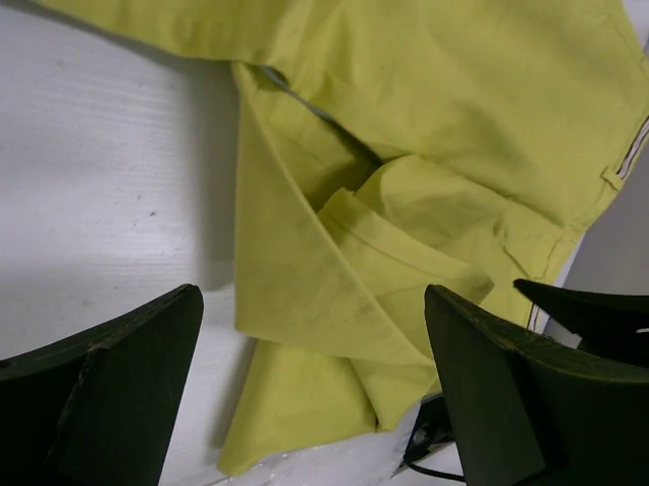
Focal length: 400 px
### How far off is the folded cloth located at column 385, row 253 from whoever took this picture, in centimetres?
About 21.9 centimetres

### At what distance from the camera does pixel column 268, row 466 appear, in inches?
About 13.5 inches

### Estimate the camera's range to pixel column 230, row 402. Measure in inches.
About 11.3 inches

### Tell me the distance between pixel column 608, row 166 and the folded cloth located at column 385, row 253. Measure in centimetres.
About 44.4 centimetres

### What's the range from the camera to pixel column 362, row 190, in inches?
About 9.1 inches

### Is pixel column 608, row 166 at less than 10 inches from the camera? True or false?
False

